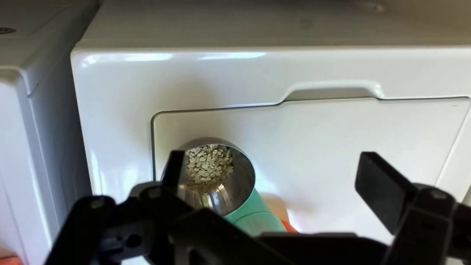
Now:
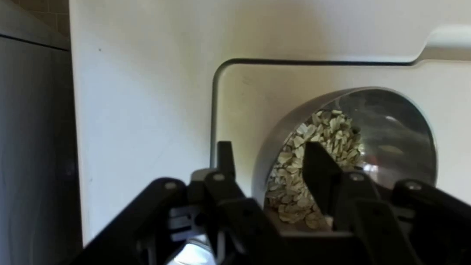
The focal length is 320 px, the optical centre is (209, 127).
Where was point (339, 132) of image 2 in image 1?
[215, 149]
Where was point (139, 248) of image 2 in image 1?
on the gripper
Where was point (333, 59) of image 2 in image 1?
[221, 106]
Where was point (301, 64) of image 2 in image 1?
[201, 110]
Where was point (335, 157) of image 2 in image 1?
[214, 161]
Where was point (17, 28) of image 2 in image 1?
[53, 60]
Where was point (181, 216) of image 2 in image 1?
on the gripper
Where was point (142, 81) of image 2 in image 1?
[112, 126]
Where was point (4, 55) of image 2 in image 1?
[48, 87]
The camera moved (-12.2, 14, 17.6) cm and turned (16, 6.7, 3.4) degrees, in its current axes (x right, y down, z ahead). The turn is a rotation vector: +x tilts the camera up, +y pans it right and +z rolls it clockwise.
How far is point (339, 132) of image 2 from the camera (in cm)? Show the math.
In image 1: (215, 149)
Lens distortion: small
With the camera's turn undone = (215, 149) rotated by (-16, -6.7, -3.4) degrees = (181, 244)
Disparity in x = 181 - 339 = -158 px
Pixels from centre = 181 - 209 = -28 px
Depth = (focal length · move right - pixels from centre · move ahead) / disparity = (320 · (-12.2) - (-28) · 17.6) / (-158) = (-3904 - (-492.8)) / (-158) = -3411.2 / (-158) = 21.6 cm
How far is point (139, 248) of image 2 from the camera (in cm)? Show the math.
In image 1: it moves with the camera, so can't triangulate
Depth by eye ≈ 8.9 cm
